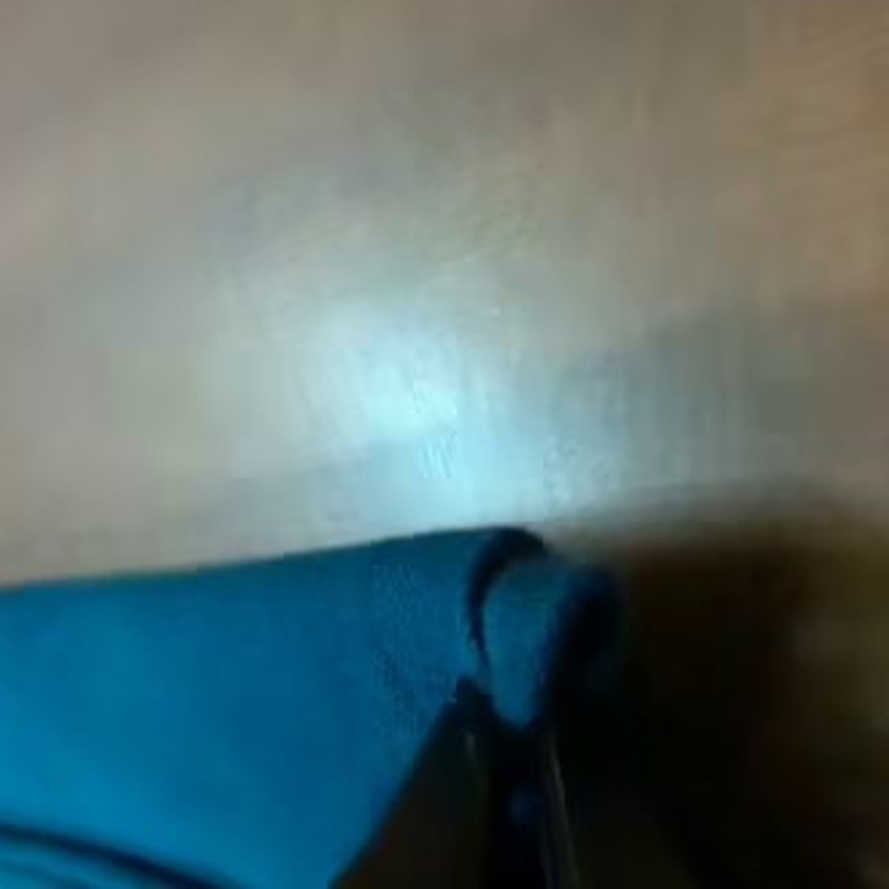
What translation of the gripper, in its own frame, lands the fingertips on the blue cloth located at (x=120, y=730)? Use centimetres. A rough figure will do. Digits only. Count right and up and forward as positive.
(-8, -5, 5)
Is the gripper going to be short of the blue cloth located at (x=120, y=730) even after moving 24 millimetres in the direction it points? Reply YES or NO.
YES.
